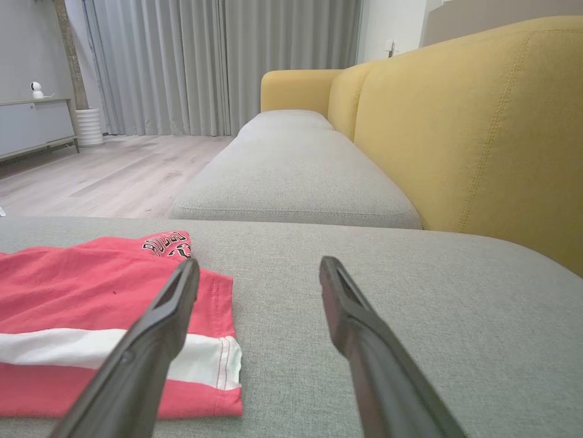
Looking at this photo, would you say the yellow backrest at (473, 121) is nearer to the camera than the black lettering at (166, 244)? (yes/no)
no

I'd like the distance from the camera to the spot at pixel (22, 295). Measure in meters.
about 0.204 m

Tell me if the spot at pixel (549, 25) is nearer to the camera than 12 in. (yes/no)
no

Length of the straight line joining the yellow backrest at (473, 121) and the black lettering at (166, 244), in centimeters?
about 56.2 cm

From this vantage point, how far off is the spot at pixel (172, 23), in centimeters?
about 325.6 cm

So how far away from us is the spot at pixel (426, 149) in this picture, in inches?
about 28.8 in

